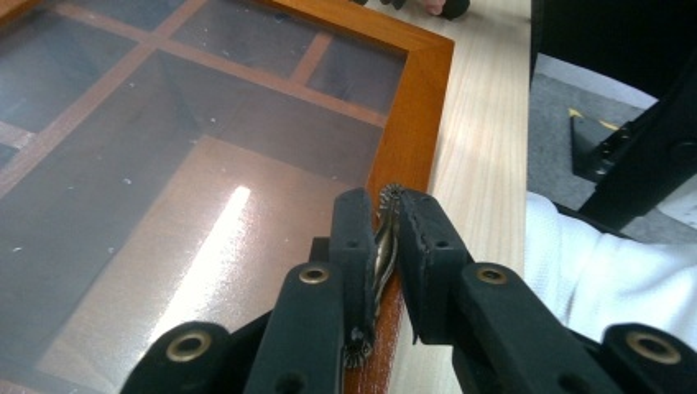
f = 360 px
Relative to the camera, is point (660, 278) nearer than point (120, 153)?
no

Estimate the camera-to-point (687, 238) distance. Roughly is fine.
116 centimetres

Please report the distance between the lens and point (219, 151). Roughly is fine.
17 centimetres

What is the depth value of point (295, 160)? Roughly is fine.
17 centimetres

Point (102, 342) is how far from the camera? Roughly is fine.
10 centimetres

